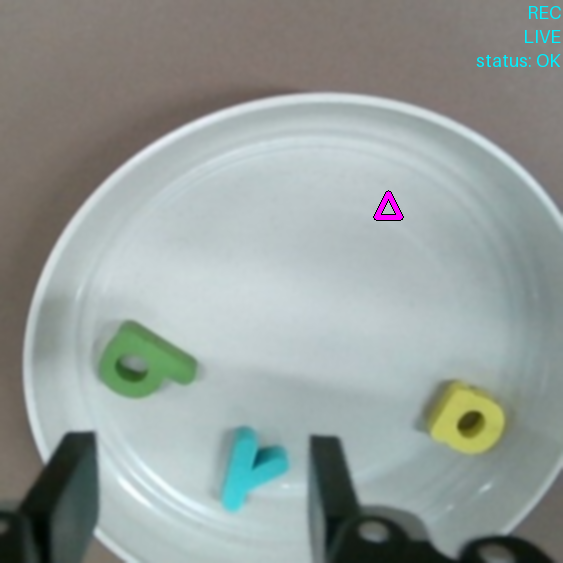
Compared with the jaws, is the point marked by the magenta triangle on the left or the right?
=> Right
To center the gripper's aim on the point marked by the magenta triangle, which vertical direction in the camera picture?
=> Up
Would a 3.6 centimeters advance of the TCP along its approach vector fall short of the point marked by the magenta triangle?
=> Yes
